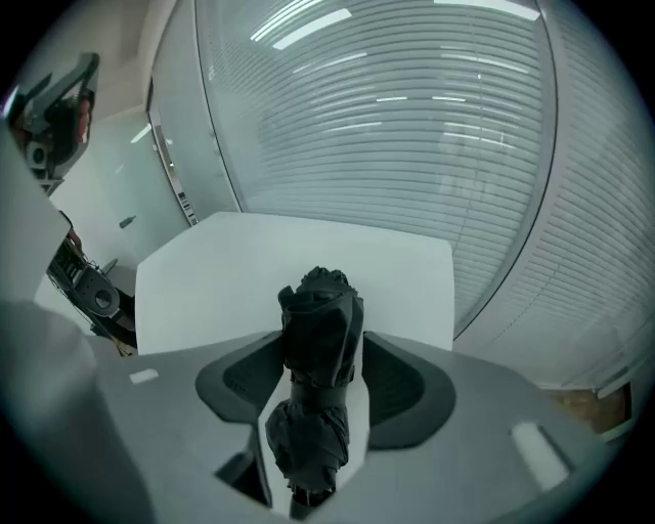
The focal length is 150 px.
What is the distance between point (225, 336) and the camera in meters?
0.232
